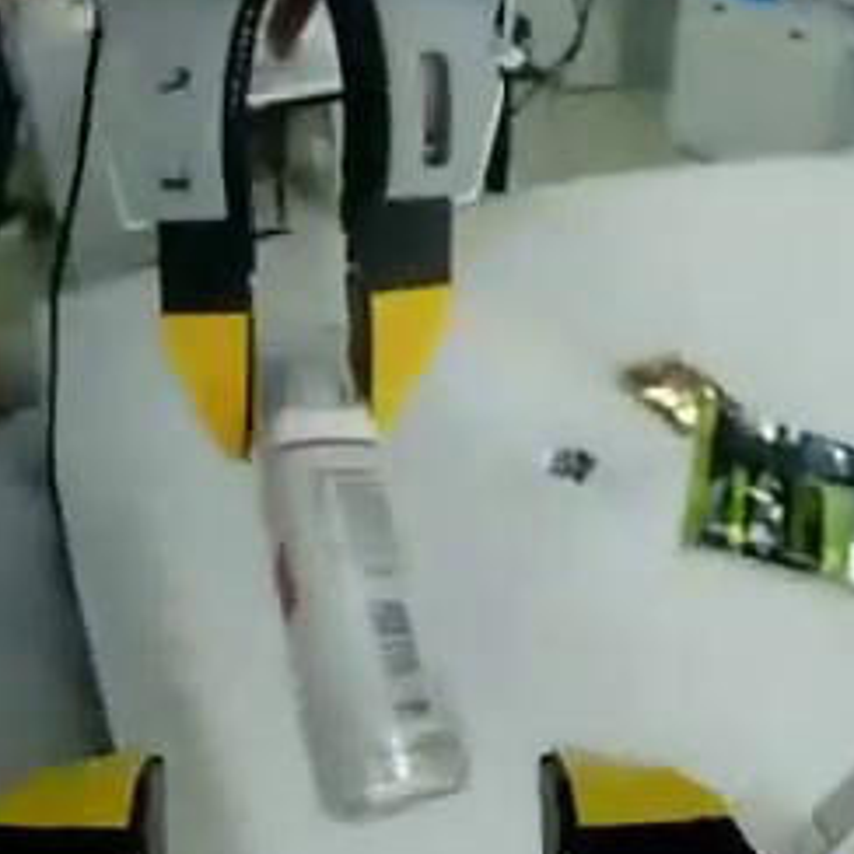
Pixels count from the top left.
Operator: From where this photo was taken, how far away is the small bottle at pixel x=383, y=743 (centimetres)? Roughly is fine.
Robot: 13
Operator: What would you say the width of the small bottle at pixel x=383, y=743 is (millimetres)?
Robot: 26
